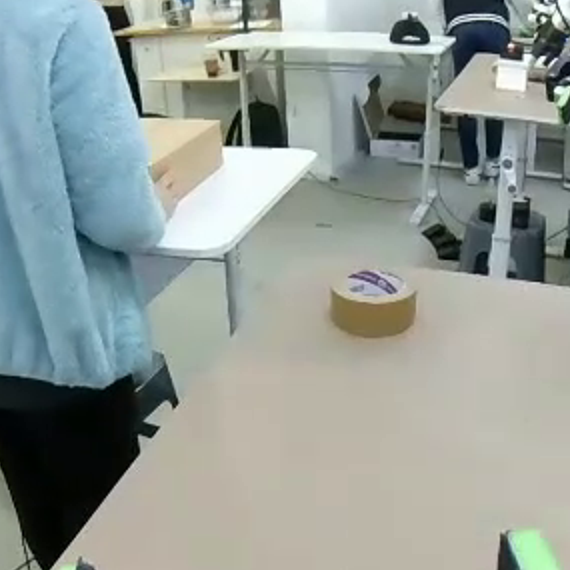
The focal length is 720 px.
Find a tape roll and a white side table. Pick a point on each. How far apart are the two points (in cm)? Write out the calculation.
Tape roll: at (375, 301), depth ≈ 85.4 cm
White side table: at (243, 197), depth ≈ 136.9 cm
Difference across the image ≈ 28.8 cm
Depth difference = 136.9 − 85.4 = 51.5 cm
Straight-line distance = √(difference across the image² + depth difference²) = √(28.8² + 51.5²) = 59.0 cm
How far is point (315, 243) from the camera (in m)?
3.443
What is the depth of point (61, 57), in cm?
73.0
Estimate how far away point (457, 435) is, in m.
0.714
